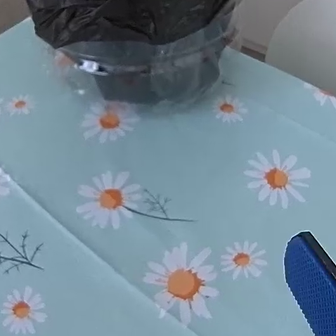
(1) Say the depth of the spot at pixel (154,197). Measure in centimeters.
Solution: About 35.8 cm
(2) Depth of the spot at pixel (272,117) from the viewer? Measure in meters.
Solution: About 0.414 m
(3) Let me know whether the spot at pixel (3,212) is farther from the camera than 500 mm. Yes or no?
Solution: No
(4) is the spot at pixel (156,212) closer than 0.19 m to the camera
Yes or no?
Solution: No
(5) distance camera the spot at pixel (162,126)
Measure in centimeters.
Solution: About 40.9 cm
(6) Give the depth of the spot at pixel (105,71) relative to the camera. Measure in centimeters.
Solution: About 34.8 cm
